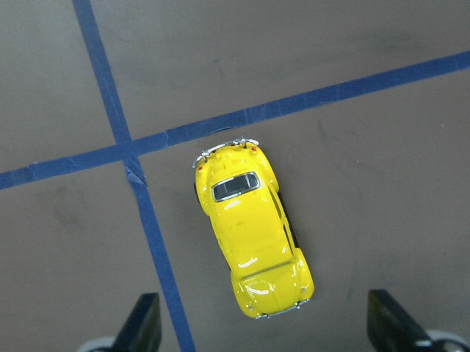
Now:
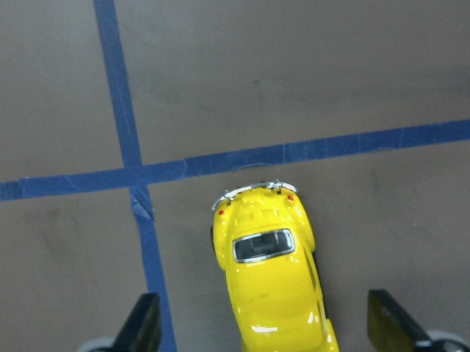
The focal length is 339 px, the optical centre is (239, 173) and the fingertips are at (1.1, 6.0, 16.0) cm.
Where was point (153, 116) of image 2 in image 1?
[136, 98]
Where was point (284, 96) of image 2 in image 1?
[240, 69]
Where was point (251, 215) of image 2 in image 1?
[224, 166]
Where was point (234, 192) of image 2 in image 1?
[209, 151]
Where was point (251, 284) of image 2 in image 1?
[229, 216]
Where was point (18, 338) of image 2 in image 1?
[42, 302]
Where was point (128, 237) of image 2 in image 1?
[127, 202]
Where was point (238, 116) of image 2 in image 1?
[205, 91]
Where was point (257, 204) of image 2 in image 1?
[228, 157]
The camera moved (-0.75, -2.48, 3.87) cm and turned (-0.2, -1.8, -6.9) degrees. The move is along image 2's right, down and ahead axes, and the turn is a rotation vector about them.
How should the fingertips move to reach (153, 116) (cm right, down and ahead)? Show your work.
Match in image 1: (136, 98)
Lens distortion: small
Corrected for the turn = (136, 98) rotated by (0.2, 1.8, 6.9) degrees = (157, 86)
Parallax in y = 86 - 116 = -30 px
Pixels from centre = 86 - 173 = -87 px
Depth = (focal length * move down - pixels from centre * move ahead) / parallax = (339 * (-2.48) - (-87) * 3.87) / (-30) = (-840.72 - (-336.69)) / (-30) = -504.03 / (-30) = 16.8 cm
Right of the camera = (x - centre x) * depth / focal length = (153 - 239) * 16.8 / 339 = -4.3 cm
Down from the camera = (y - centre y) * depth / focal length = (116 - 173) * 16.8 / 339 = -2.8 cm
Offset = (right, down, depth) - fingertips = (-4.3, -2.8, 16.8) - (1.1, 6.0, 16.0) = (-5.4, -8.8, 0.8) cm
Between the fingers? no
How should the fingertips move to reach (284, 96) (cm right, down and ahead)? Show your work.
Match in image 1: (240, 69)
Lens distortion: small
Corrected for the turn = (240, 69) rotated by (0.2, 1.8, 6.9) degrees = (263, 69)
Parallax in y = 69 - 96 = -27 px
Pixels from centre = 69 - 173 = -104 px
Depth = (focal length * move down - pixels from centre * move ahead) / parallax = (339 * (-2.48) - (-104) * 3.87) / (-27) = (-840.72 - (-402.48)) / (-27) = -438.24 / (-27) = 16.2 cm
Right of the camera = (x - centre x) * depth / focal length = (284 - 239) * 16.2 / 339 = 2.2 cm
Down from the camera = (y - centre y) * depth / focal length = (96 - 173) * 16.2 / 339 = -3.7 cm
Offset = (right, down, depth) - fingertips = (2.2, -3.7, 16.2) - (1.1, 6.0, 16.0) = (1.1, -9.7, 0.2) cm
Between the fingers? no
